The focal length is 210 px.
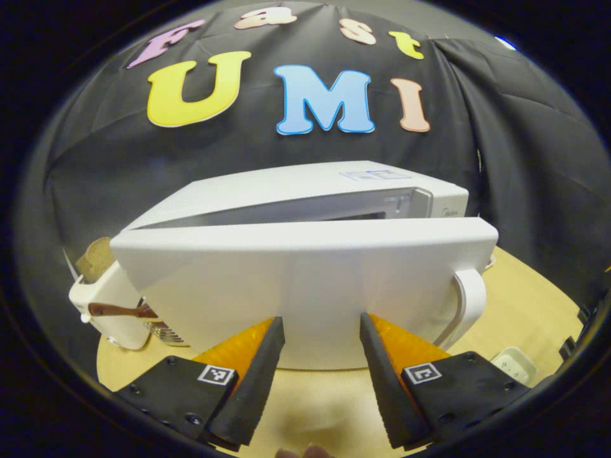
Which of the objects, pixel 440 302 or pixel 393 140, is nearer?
pixel 440 302

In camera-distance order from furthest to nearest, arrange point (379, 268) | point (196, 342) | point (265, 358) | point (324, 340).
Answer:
point (196, 342), point (324, 340), point (379, 268), point (265, 358)

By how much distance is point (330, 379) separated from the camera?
0.680 feet

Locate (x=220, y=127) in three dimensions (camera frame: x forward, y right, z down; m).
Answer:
(0.494, -0.257, -0.339)

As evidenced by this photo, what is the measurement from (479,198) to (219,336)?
119.4 centimetres

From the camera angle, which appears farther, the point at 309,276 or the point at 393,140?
the point at 393,140

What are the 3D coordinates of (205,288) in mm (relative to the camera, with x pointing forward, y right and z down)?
(131, -74, 49)

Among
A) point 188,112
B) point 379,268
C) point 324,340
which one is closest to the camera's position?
point 379,268

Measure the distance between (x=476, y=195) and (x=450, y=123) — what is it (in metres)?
0.435

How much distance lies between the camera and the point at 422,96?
60.7 centimetres

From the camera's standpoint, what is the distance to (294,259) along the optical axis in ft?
0.371

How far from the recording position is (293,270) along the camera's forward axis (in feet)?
0.384

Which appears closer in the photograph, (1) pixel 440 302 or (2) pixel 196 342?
(1) pixel 440 302

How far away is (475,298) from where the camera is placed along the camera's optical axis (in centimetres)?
9.7

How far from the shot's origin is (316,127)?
58.5cm

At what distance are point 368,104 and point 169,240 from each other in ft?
2.534

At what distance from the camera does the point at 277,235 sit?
0.382 ft

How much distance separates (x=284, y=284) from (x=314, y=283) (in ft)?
0.061

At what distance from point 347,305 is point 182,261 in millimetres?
120

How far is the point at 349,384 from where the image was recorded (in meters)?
0.195

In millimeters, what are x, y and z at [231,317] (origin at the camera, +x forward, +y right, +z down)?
(148, -63, 83)

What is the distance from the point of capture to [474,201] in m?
0.763

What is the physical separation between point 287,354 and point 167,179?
1.942 ft
